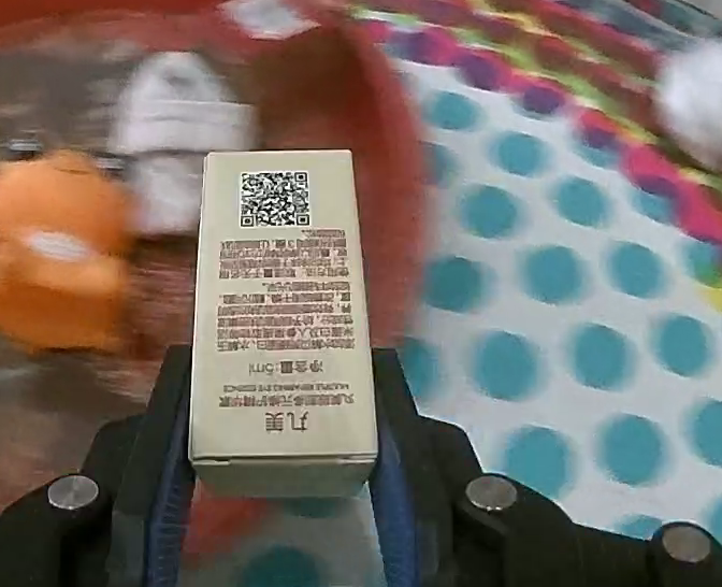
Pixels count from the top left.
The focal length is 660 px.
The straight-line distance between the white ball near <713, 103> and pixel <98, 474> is 255 mm.
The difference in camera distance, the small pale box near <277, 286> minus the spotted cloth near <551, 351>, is -101 mm.
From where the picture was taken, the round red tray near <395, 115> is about 214 mm away.
